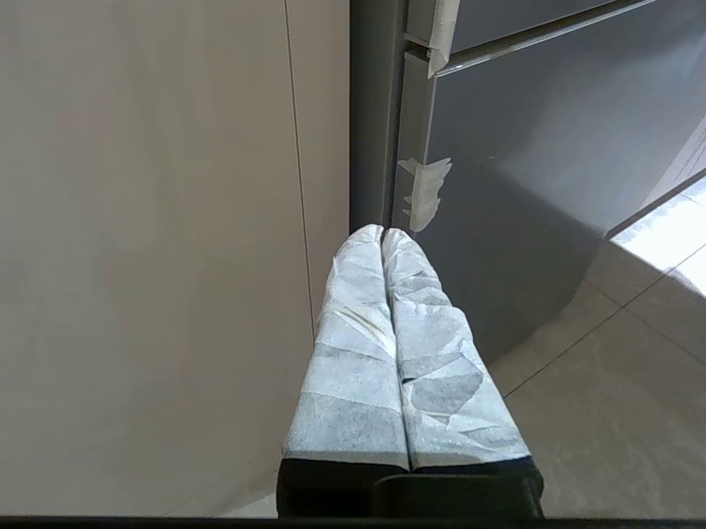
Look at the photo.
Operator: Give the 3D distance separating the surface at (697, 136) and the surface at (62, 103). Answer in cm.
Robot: Approximately 161.7 centimetres
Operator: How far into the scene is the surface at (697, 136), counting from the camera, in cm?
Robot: Approximately 140.8 centimetres
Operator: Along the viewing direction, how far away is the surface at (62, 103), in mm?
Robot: Approximately 344 millimetres
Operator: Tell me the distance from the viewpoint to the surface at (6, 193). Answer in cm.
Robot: Approximately 35.9 centimetres
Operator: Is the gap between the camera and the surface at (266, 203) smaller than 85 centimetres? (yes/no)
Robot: Yes
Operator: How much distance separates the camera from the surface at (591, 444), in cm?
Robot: Approximately 106.8 centimetres
